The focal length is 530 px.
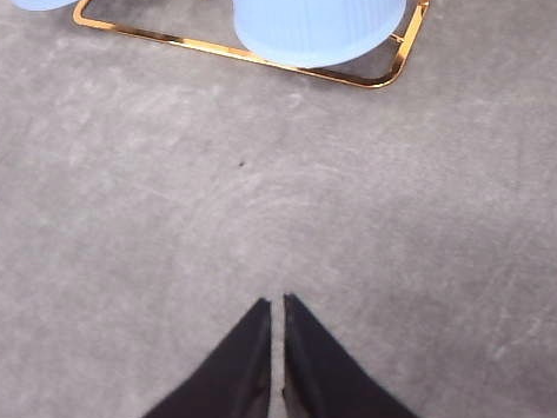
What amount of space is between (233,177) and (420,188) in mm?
92

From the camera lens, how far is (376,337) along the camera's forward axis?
217 mm

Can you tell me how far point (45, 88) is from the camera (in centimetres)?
33.1

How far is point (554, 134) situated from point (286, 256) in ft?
0.44

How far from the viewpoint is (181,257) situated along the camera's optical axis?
0.25m

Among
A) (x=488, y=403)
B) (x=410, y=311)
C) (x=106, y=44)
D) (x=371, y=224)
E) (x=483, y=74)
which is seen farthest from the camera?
(x=106, y=44)

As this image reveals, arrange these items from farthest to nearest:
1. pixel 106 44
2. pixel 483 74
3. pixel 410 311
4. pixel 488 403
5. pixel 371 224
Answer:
pixel 106 44 → pixel 483 74 → pixel 371 224 → pixel 410 311 → pixel 488 403

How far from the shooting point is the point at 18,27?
1.206 ft

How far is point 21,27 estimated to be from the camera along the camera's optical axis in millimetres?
367

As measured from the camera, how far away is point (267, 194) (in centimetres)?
26.0

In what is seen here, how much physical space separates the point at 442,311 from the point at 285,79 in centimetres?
15.0

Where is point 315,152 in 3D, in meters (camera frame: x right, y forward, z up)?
(0.018, 0.265, 0.028)

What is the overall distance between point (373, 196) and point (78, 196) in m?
0.16

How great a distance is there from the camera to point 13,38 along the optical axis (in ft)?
1.19

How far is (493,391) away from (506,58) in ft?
0.53

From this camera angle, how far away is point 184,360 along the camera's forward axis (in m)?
0.23

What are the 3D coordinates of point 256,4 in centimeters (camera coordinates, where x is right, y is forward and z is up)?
(-1.0, 22.6, 8.8)

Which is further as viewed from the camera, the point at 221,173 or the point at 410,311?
the point at 221,173

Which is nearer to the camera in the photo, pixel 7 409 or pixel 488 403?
pixel 488 403

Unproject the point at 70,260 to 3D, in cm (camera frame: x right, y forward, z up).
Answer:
(-10.4, 26.7, -2.6)

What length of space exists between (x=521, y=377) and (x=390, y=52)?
0.17 metres

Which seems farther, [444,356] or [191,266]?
[191,266]

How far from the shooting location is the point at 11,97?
1.098ft
